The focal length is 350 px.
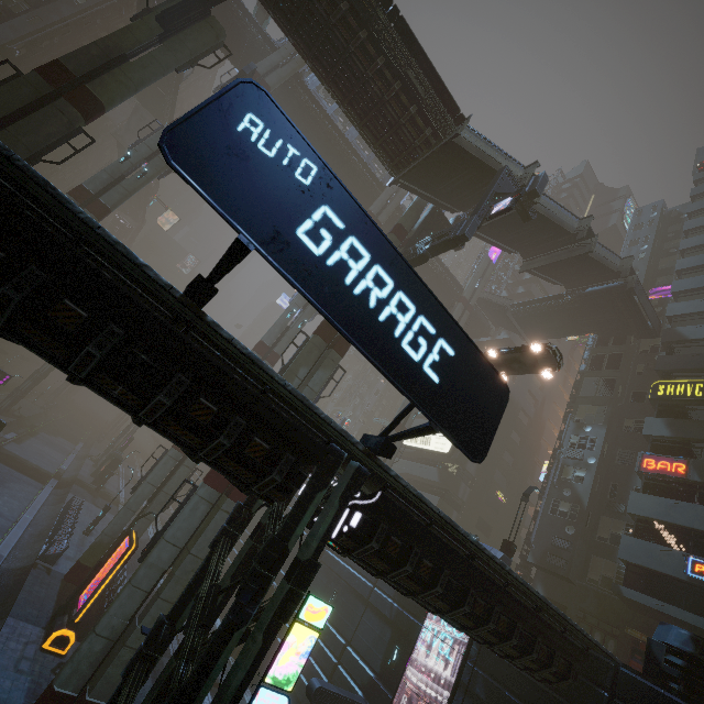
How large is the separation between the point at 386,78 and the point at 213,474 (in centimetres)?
2053

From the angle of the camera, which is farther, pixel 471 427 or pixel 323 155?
pixel 323 155

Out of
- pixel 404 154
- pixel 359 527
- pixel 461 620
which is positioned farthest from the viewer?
pixel 404 154

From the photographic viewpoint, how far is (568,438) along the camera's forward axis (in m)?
30.9

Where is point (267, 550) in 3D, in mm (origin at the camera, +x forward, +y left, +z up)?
(7523, 1799, -4244)

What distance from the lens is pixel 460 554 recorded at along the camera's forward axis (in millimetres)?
9719

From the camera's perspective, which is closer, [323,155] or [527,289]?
[323,155]

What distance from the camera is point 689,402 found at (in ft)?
82.1

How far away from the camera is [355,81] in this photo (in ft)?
57.5

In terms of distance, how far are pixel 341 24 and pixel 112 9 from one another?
48.8 metres

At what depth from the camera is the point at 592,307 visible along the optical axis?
107ft

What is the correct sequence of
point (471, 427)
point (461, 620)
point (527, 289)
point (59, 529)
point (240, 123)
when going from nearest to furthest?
point (240, 123) < point (471, 427) < point (461, 620) < point (59, 529) < point (527, 289)

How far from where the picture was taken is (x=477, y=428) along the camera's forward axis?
7297mm

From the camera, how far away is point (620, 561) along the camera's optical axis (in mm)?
24094

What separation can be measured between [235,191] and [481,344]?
49.5 meters

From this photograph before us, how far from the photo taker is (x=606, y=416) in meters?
29.8

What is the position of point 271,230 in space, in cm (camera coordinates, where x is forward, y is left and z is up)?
(517, 119, 178)

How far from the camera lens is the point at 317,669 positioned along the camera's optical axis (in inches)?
792

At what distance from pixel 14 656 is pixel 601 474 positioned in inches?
1430

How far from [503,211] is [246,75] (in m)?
21.6

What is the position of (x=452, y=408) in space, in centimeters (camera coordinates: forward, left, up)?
(694, -198, -112)

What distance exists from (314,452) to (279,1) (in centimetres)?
2073
